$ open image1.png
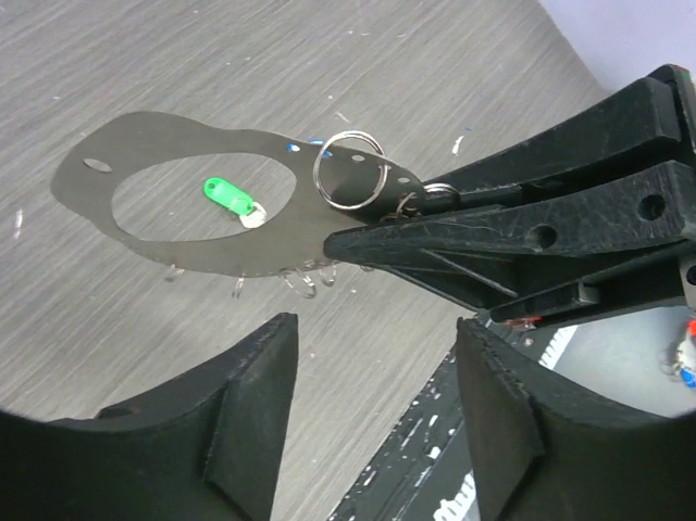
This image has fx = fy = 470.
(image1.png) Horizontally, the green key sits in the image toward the left.
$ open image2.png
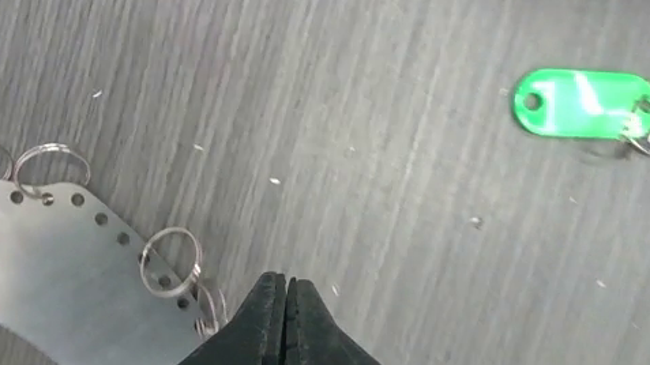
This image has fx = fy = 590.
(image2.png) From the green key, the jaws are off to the left as seen in the photo.
